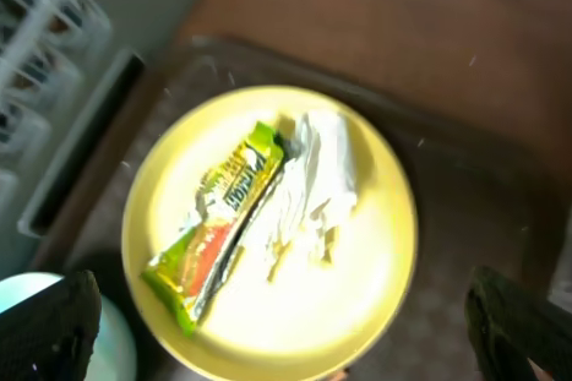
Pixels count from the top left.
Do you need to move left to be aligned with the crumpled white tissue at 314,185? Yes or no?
No.
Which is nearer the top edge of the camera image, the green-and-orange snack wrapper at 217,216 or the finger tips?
The green-and-orange snack wrapper at 217,216.
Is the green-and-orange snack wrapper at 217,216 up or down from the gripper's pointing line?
Down.
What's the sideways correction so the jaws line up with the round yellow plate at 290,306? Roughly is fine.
1 cm to the right.
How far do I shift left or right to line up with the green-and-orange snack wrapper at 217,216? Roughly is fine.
4 cm to the left.
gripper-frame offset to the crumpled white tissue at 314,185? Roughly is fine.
2 cm to the right, 4 cm down, 14 cm forward.
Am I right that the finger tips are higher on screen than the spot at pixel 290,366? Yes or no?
Yes.
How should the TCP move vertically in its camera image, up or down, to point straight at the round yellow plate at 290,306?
Down.
